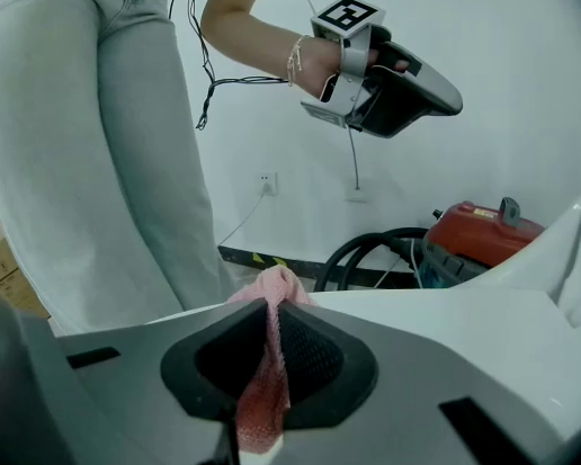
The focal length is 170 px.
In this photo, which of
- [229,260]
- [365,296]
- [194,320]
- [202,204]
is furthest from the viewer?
[229,260]

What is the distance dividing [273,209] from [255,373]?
622mm

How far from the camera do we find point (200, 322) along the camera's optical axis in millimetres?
71

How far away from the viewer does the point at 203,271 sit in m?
0.322

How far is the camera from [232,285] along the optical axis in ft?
1.418

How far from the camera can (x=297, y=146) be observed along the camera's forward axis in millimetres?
559

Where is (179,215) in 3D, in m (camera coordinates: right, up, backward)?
(-0.185, 0.026, -0.250)

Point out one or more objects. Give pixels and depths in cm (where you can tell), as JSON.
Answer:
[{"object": "white seat", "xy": [520, 269]}, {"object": "cloth", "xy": [264, 375], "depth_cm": 9.7}]

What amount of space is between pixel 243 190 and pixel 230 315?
666mm

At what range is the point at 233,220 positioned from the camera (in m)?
0.763

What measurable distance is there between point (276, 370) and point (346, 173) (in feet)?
1.901

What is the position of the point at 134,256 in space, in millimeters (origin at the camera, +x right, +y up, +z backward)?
(-240, -42, -203)

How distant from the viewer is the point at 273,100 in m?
0.507

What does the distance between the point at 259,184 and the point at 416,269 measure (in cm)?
59.3

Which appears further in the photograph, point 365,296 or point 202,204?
point 202,204

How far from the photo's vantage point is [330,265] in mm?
619

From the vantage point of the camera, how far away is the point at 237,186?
0.689 metres

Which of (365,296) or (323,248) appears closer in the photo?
(365,296)
